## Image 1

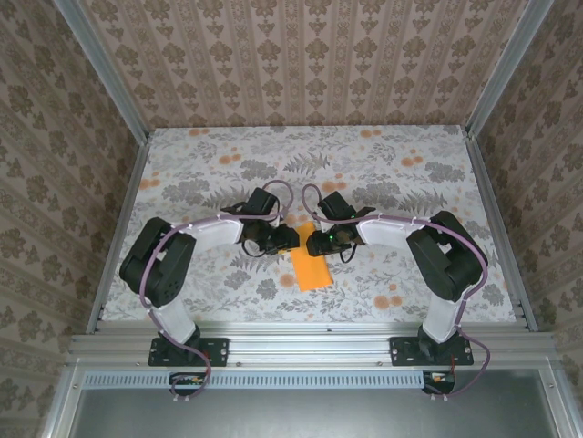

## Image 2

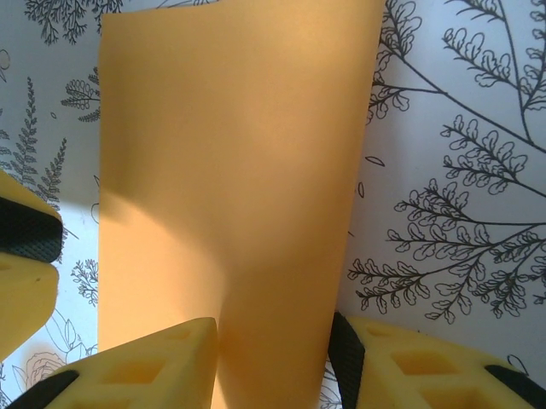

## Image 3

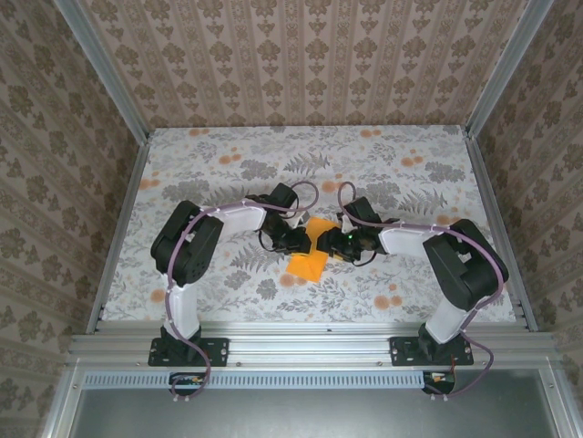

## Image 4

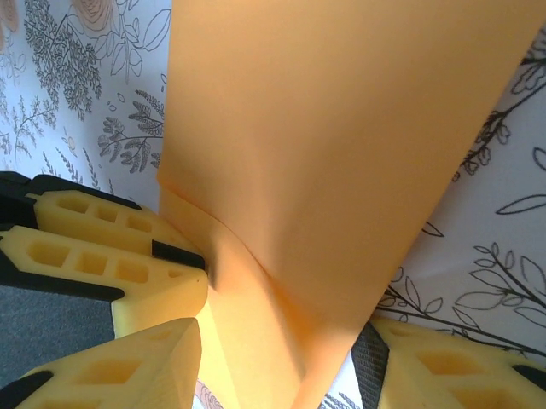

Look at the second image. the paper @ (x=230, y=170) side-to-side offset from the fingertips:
1.3 cm left
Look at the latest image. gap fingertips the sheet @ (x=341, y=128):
5.7 cm
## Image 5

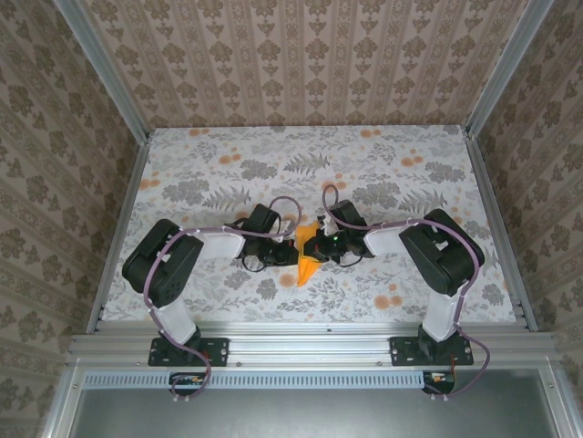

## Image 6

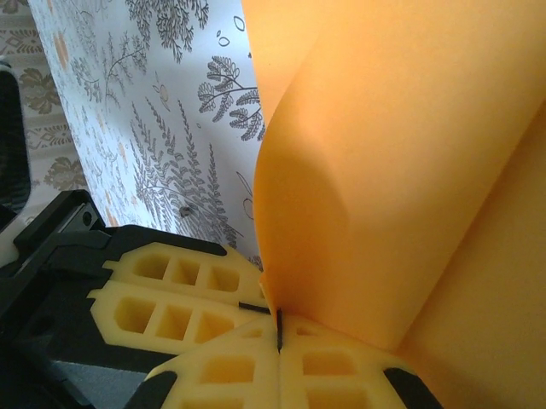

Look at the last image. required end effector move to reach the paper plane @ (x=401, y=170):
2.0 cm right / 5.3 cm up / 1.7 cm back
